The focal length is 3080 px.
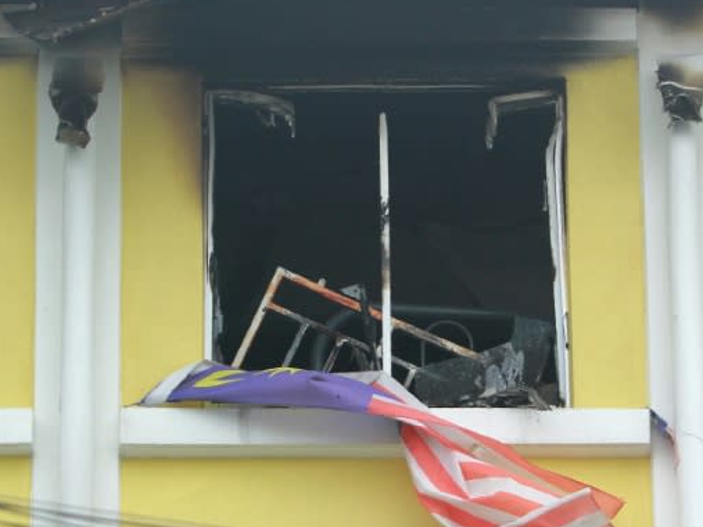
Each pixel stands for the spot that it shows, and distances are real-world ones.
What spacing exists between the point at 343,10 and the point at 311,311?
407 centimetres

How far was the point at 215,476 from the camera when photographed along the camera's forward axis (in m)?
14.3

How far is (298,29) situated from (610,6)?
1.56m

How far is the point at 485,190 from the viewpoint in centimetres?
1774

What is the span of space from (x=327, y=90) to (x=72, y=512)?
2.87m

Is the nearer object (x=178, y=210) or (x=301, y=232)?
(x=178, y=210)

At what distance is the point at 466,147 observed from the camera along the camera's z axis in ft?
56.4

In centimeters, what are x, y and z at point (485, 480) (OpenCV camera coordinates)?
(59, 96, 1360)

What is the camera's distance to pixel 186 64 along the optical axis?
50.3 ft

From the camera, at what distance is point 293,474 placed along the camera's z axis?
14.3m

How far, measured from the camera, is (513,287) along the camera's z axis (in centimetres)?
1815

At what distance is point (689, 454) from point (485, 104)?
8.63ft

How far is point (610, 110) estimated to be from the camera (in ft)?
49.8

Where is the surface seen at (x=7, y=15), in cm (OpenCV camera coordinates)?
(-166, -119, 1490)

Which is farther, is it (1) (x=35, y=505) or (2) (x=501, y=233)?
(2) (x=501, y=233)

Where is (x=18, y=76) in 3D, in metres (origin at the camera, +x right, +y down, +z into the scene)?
(-1.65, -0.92, 15.27)

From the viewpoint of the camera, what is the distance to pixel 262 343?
17715mm

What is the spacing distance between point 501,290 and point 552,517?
16.8 ft

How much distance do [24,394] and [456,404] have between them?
83.2 inches

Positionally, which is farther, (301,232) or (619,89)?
(301,232)

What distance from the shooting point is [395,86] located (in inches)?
608
